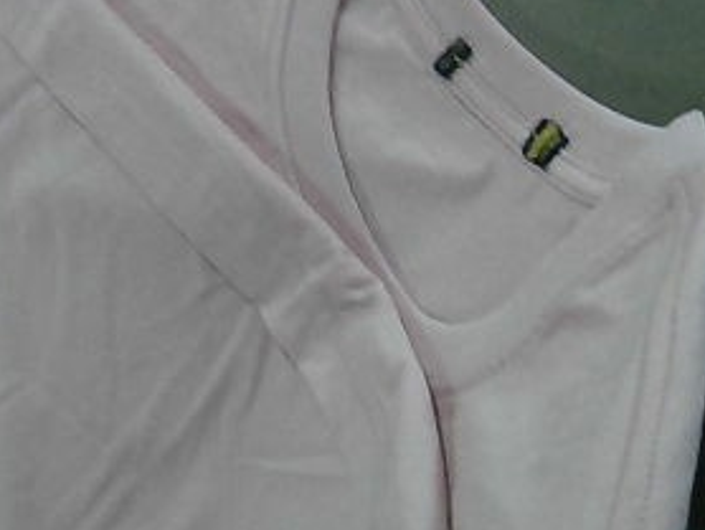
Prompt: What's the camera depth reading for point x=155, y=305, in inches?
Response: roughly 14.8 inches

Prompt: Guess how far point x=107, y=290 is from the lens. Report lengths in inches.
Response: roughly 15.1 inches

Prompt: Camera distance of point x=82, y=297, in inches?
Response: roughly 15.2 inches

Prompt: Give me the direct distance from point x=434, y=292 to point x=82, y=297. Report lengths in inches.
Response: roughly 4.6 inches

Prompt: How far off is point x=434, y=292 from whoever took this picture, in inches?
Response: roughly 13.7 inches

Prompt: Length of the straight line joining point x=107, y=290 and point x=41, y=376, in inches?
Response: roughly 1.4 inches

